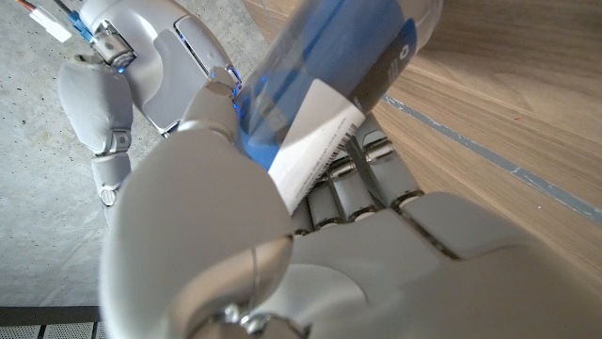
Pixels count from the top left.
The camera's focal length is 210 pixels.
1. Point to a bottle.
(330,85)
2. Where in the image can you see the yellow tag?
yellow tag not visible
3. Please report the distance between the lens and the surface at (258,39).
0.80 metres
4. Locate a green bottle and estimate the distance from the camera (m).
green bottle not visible
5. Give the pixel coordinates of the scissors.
not in view
